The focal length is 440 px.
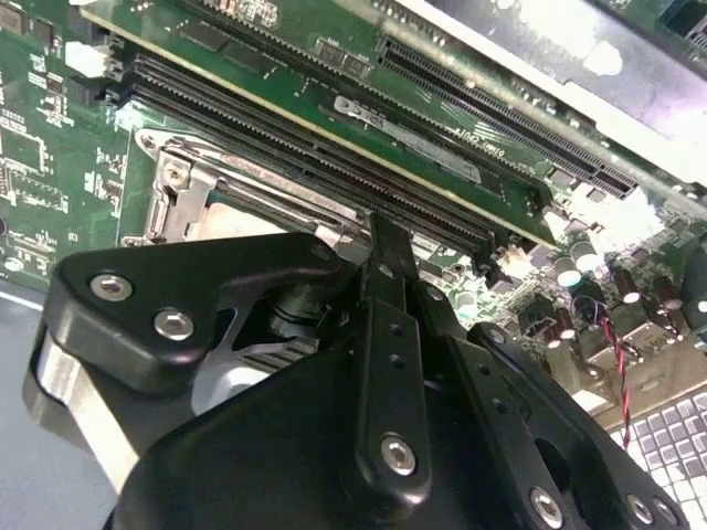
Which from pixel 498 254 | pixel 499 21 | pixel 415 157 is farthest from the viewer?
pixel 498 254

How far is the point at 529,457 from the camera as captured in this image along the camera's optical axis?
0.242ft

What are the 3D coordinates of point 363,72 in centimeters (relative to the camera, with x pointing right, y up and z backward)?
(0.4, 5.7, -13.2)

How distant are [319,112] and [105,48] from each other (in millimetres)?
66

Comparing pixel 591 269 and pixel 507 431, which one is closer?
pixel 507 431

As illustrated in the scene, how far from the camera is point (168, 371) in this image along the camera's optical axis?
2.67 inches

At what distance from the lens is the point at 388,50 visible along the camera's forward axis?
0.119m

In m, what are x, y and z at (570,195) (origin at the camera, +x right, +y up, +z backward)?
(0.077, 0.023, -0.153)

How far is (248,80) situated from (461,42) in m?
0.066

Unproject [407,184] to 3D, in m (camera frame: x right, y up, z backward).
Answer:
(0.019, 0.027, -0.152)

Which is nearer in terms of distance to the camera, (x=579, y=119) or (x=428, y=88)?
(x=579, y=119)

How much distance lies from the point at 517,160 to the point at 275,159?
0.082 metres

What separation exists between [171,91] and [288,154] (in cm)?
4.2

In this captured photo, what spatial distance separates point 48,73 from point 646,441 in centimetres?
25.6

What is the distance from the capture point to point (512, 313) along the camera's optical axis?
196 mm

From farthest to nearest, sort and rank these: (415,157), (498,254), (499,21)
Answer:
(498,254) > (415,157) > (499,21)

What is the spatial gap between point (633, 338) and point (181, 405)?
175 millimetres

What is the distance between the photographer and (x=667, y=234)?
0.521 ft

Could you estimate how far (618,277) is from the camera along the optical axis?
172 mm

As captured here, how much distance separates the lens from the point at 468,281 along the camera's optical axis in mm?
186

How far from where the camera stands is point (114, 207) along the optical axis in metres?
0.181

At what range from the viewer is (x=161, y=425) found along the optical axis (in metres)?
0.067

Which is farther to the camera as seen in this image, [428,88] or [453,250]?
[453,250]
